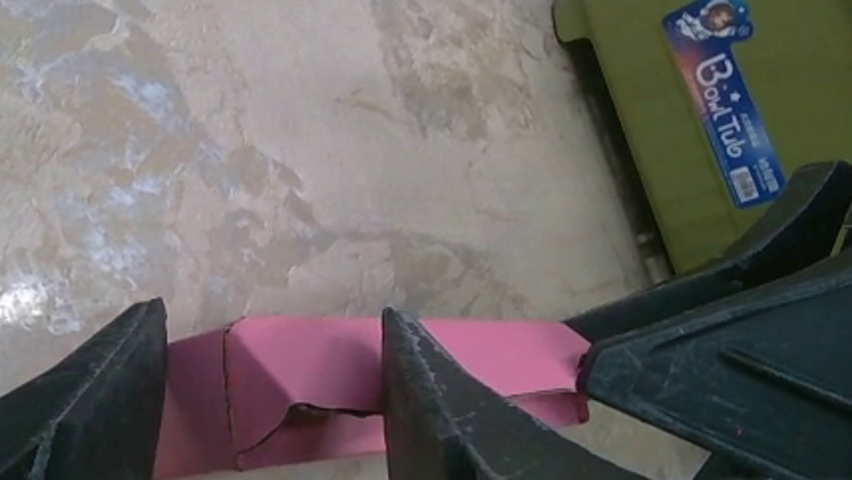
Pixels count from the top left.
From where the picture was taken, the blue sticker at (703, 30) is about forty-four centimetres away.
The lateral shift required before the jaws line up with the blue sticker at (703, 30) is twenty-three centimetres right.
